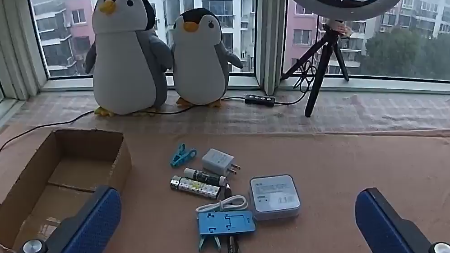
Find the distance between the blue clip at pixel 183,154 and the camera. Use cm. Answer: 49.2
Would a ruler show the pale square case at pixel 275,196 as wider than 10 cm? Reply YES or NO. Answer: NO
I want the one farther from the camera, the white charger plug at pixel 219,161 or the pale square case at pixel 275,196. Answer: white charger plug
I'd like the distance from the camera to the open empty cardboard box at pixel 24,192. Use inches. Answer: 13.8
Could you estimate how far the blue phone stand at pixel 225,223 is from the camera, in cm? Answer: 36.3
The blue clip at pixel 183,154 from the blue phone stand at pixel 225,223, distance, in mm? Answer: 170
